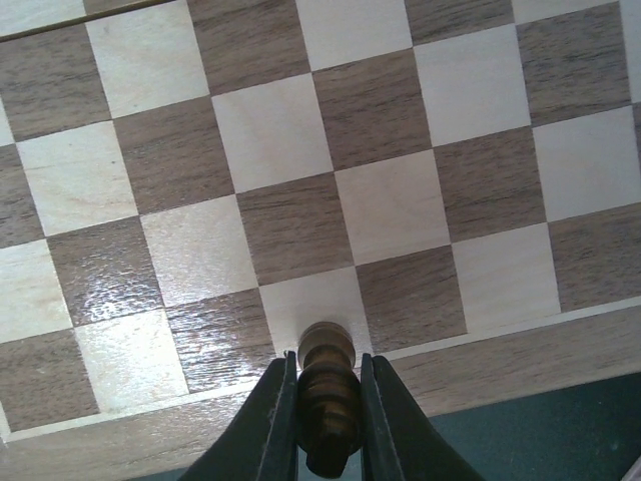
- Give me the depth of the surface at (545, 329). Give it in millimetres.
- 125 millimetres
- How far is the surface at (544, 99) from me, looking through this camera? Give it in millimetres.
- 116 millimetres
- distance camera the surface at (45, 88)
Give it in millimetres.
- 115 millimetres
- does the surface at (472, 32) exceed 200 millimetres in distance from the camera
- no
- Measure the surface at (349, 336) to the surface at (544, 99), straight line. Give it in millimetres.
- 93 millimetres
